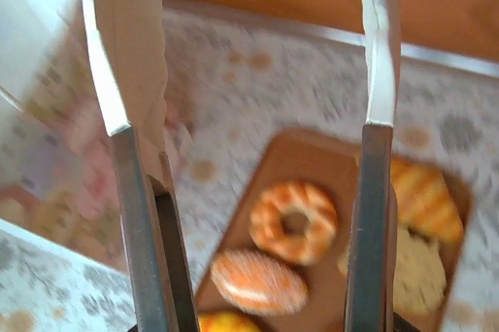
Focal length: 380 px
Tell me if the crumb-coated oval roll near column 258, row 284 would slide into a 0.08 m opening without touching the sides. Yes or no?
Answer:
Yes.
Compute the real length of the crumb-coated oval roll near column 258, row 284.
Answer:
0.113 m end to end.
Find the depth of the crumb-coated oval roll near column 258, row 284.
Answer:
0.402 m.
